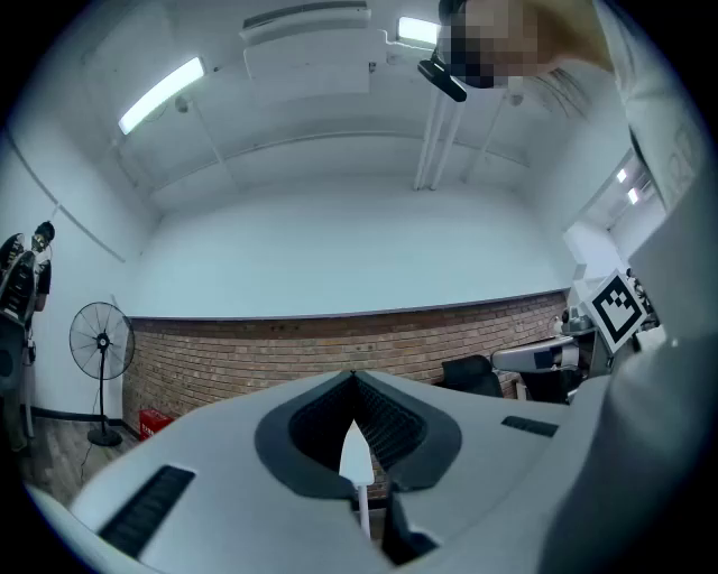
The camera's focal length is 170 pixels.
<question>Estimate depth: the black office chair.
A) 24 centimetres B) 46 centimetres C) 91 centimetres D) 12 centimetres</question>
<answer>C</answer>
